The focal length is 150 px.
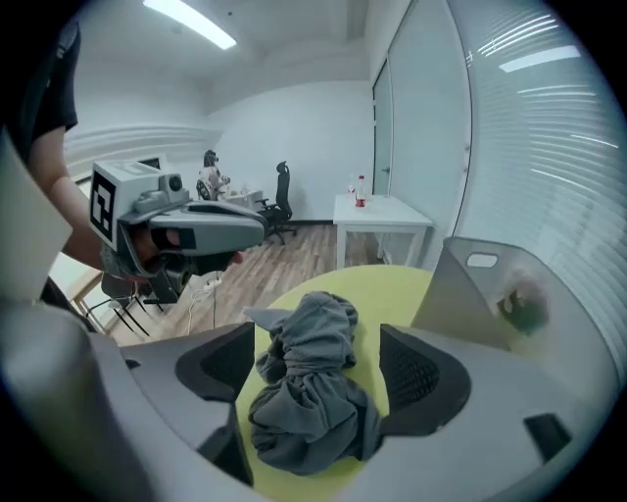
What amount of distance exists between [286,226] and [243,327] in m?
2.804

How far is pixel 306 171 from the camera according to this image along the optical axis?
2350mm

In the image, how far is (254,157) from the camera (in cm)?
231.5

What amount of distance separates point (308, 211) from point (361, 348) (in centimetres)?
263.1

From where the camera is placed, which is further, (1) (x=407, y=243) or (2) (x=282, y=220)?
(2) (x=282, y=220)

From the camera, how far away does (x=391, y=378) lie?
65 mm

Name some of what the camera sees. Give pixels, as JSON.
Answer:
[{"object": "basket wall", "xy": [471, 294]}, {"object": "garment", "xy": [308, 391]}]

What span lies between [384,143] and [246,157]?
2.309m

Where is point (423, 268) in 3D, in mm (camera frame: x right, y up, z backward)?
(739, -109, -864)

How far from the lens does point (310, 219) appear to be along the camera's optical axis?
2.792 m

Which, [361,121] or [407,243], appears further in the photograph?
[361,121]

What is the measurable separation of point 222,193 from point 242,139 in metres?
1.088

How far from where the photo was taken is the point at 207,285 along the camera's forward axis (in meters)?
1.518

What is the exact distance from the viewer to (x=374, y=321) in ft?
1.106

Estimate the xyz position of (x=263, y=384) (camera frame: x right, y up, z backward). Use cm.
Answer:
(-10.2, -26.6, -22.9)

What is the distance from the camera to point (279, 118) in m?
1.921

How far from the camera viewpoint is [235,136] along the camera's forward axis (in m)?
2.135

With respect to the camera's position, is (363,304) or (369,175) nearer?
(363,304)
